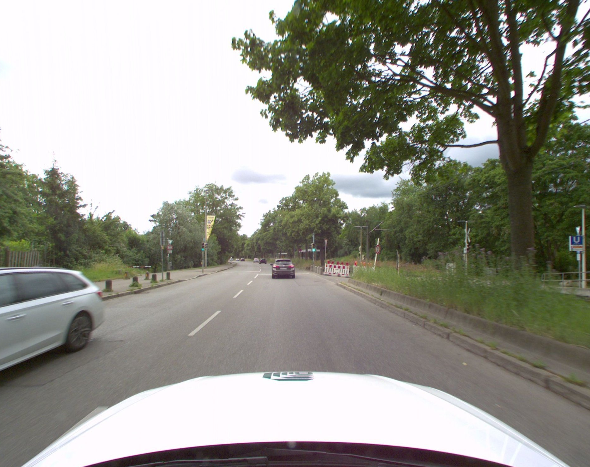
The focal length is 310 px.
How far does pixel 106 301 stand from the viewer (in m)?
5.78

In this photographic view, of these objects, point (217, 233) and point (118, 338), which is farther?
point (217, 233)

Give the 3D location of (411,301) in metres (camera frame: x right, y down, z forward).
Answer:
(3.16, 1.83, 8.34)

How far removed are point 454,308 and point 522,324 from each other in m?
1.72

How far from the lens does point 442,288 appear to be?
720 cm

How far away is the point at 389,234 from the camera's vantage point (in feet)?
181

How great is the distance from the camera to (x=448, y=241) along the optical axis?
39.0 meters

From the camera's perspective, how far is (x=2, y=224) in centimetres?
1425

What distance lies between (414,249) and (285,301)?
4049cm

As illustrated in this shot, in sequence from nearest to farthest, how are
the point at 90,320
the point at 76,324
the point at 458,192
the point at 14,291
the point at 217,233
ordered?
the point at 14,291 → the point at 76,324 → the point at 90,320 → the point at 458,192 → the point at 217,233

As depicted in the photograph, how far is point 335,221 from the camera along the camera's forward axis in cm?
3795

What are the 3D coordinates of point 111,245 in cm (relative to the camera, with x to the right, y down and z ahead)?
(-2050, 140, 3330)

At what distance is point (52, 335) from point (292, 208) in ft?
135

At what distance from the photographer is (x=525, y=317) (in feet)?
15.9

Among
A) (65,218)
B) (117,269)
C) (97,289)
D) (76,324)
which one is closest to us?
(76,324)

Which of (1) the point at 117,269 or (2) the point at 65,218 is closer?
(1) the point at 117,269

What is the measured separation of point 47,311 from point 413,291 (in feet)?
26.6

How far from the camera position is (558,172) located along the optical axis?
25.7 meters

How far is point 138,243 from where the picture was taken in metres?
42.1

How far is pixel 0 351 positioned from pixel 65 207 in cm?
2453

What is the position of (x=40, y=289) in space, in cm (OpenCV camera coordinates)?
(-403, 88, 462)

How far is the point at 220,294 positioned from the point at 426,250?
133ft

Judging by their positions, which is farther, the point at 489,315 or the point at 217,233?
the point at 217,233
